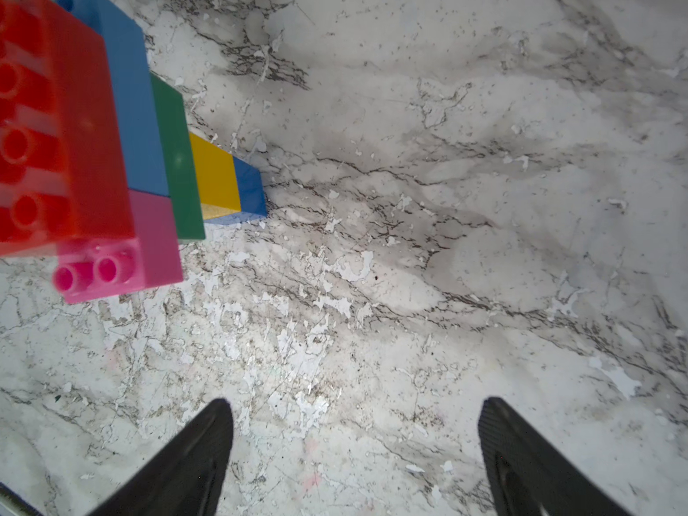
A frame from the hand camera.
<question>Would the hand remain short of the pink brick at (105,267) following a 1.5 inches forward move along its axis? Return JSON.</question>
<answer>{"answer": false}</answer>
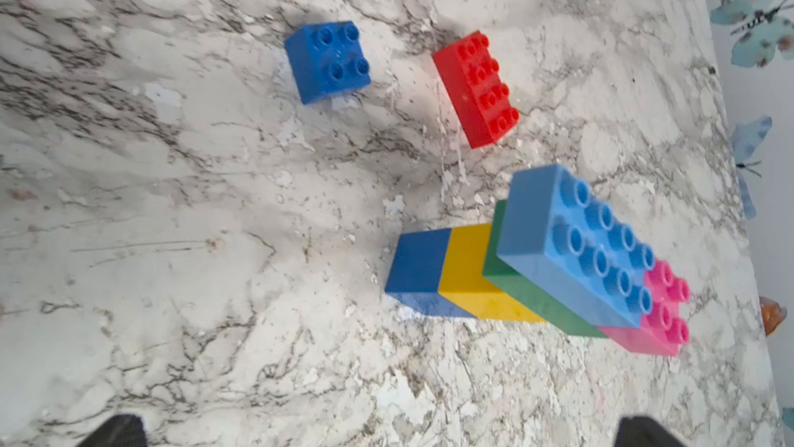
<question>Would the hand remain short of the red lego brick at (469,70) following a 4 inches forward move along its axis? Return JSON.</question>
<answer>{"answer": true}</answer>
